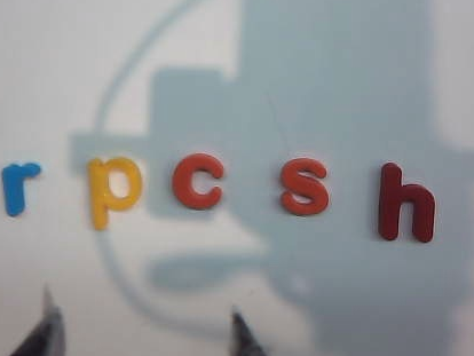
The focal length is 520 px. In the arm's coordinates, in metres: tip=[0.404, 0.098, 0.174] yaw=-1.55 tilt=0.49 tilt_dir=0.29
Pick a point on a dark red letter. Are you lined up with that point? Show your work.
Dark red letter: at (396, 194)
Spot straight below the gripper: (219, 182)
Gap right in the image ≈ 0.074 m
Gap up in the image ≈ -0.001 m
Image right, in the arm's axes = (cos(yaw), sin(yaw)) = (cos(-1.55), sin(-1.55)) = (0.021, -1.000)
Image up, in the arm's axes = (-sin(yaw), cos(yaw)) = (1.000, 0.021)
Move = gap right × image right + gap up × image up = 0.074 × (0.021, -1.000) + (-0.001) × (1.000, 0.021) = (0.001, -0.074) m
Target = tip + move = (0.404, 0.098) + (0.001, -0.074) = (0.405, 0.024) m
Length of the move = √(0.001² + (-0.074)²) = 0.074 m
Lined up (within 0.02 m)? 0.074 ≥ 0.02, so no
